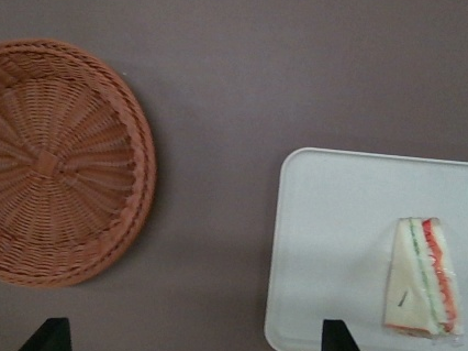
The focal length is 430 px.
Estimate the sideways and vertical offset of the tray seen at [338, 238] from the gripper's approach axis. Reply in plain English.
It's 5.9 in right and 2.9 in down in the gripper's frame.
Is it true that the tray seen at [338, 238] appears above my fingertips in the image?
Yes.
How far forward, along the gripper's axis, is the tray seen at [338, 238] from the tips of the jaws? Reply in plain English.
Estimated 14.4 in.
